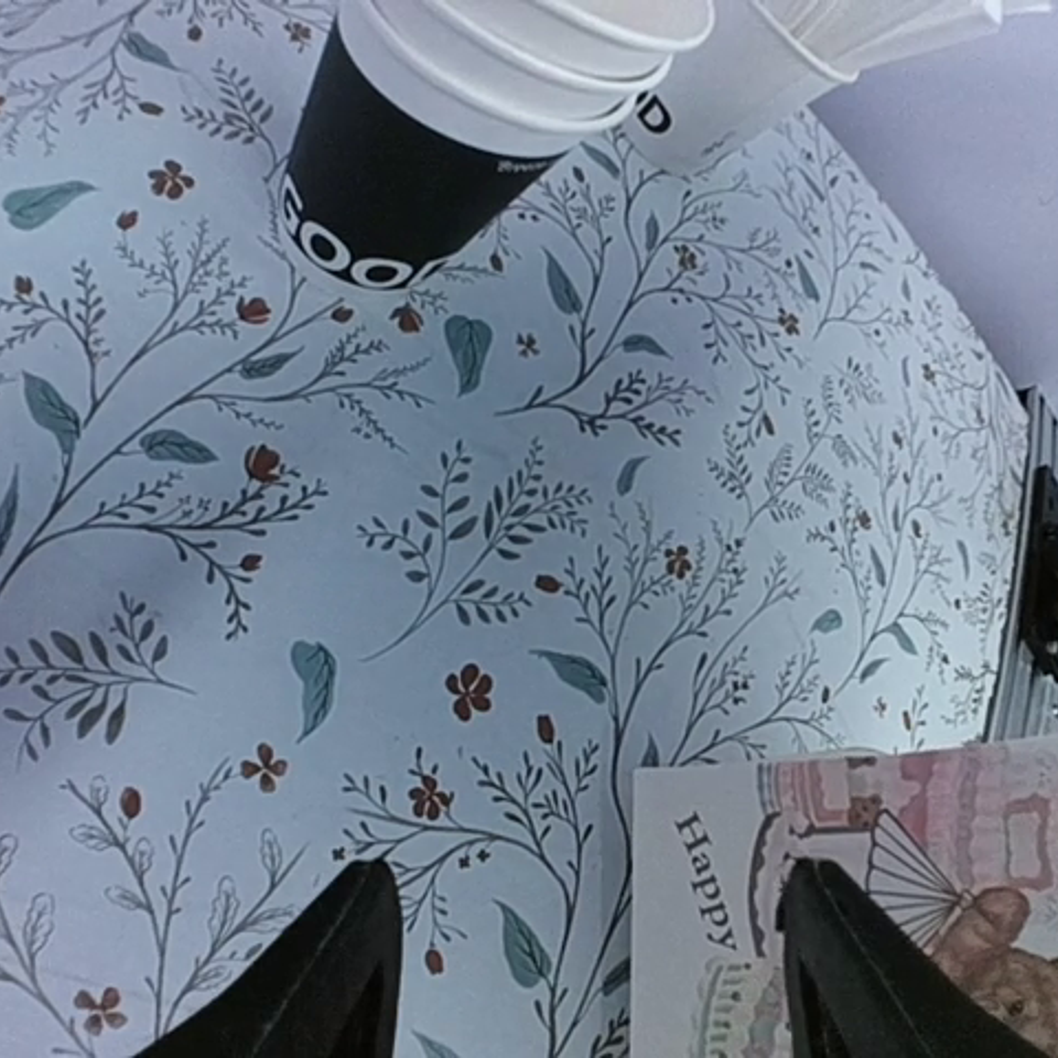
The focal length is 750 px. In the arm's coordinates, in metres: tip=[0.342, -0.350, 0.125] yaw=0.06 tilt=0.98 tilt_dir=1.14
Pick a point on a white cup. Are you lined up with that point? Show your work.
White cup: at (752, 76)
Spot straight below the gripper: (338, 841)
Offset right in the image ≈ 0.120 m
Offset up in the image ≈ 0.319 m
Image right, in the arm's axes = (cos(yaw), sin(yaw)) = (cos(0.06), sin(0.06)) = (0.998, 0.060)
Image up, in the arm's axes = (-sin(yaw), cos(yaw)) = (-0.060, 0.998)
Move = offset right * image right + offset up * image up = 0.120 * (0.998, 0.060) + 0.319 * (-0.060, 0.998) = (0.101, 0.326) m
New position = tip + move = (0.342, -0.350) + (0.101, 0.326) = (0.443, -0.024) m
Length of the move = sqrt(0.101^2 + 0.326^2) = 0.341 m
Lined up (within 0.02 m)? 0.341 >= 0.02, so no
